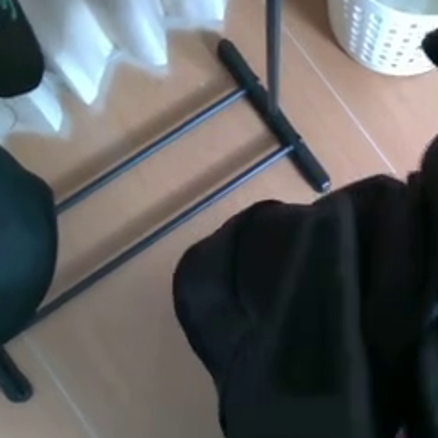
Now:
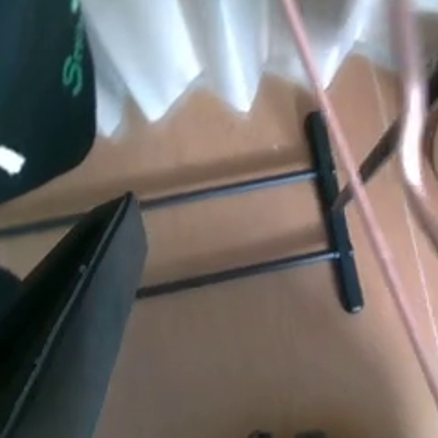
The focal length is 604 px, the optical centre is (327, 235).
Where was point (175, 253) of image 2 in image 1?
[151, 200]
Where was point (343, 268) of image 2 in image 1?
[300, 156]
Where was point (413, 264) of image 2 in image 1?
[356, 132]
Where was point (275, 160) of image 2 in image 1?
[206, 94]
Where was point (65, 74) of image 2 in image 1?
out of view
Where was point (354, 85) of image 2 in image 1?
[245, 7]
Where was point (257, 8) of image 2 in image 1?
out of view
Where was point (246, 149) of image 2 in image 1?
[178, 95]
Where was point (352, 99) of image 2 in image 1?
[249, 20]
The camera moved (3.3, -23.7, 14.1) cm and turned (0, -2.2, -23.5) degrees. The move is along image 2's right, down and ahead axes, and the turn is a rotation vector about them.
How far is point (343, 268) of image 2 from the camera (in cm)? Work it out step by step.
Match in image 1: (300, 156)
Lens distortion: small
Without the rotation = (300, 156) rotated by (0, 2.2, 23.5) degrees = (356, 156)
Shift in y = 156 - 268 = -112 px
Pixels from centre = 156 - 235 = -79 px
Depth = (focal length * move down - pixels from centre * move ahead) / shift = (604 * (-23.7) - (-79) * 14.1) / (-112) = (-14314.8 - (-1113.9)) / (-112) = -13200.9 / (-112) = 117.9 cm
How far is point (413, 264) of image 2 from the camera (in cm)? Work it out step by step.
Match in image 1: (356, 132)
Lens distortion: small
Without the rotation = (356, 132) rotated by (0, 2.2, 23.5) degrees = (418, 156)
Shift in y = 156 - 264 = -108 px
Pixels from centre = 156 - 235 = -79 px
Depth = (focal length * move down - pixels from centre * move ahead) / shift = (604 * (-23.7) - (-79) * 14.1) / (-108) = (-14314.8 - (-1113.9)) / (-108) = -13200.9 / (-108) = 122.2 cm
